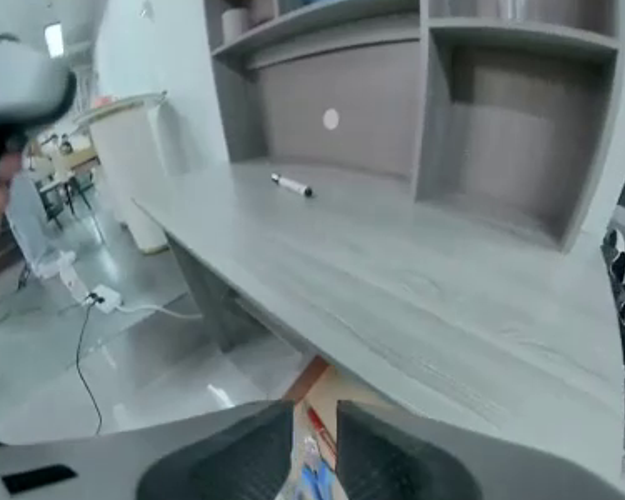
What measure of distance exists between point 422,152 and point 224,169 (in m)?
0.575

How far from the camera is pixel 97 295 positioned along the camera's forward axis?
91.1 cm

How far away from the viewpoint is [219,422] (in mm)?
74

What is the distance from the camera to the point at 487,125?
0.376 m

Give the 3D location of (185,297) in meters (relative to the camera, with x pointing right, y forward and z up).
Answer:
(-0.510, 0.935, -0.182)

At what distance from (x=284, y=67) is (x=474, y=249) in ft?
2.253

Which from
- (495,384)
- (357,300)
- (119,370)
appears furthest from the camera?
(119,370)

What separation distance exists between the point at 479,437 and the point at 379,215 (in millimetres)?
337

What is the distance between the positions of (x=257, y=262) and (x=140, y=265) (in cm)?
121.1

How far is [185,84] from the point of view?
1094mm

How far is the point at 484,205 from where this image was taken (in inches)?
15.40

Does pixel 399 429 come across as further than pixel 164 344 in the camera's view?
No

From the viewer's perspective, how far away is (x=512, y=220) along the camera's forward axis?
343 mm

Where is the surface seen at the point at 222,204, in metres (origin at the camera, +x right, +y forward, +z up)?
(-0.172, 0.469, 0.090)

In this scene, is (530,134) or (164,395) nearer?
(530,134)

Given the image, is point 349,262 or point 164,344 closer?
point 349,262

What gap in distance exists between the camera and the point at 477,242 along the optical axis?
29.4cm

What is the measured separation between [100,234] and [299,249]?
85.45 inches

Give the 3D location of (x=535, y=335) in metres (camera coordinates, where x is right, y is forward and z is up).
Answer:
(0.193, 0.164, -0.069)

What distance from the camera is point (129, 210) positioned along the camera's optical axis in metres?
1.135

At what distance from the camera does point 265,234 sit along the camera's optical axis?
349 millimetres

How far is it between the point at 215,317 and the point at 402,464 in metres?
0.983

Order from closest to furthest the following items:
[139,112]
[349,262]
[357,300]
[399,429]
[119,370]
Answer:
1. [399,429]
2. [357,300]
3. [349,262]
4. [119,370]
5. [139,112]
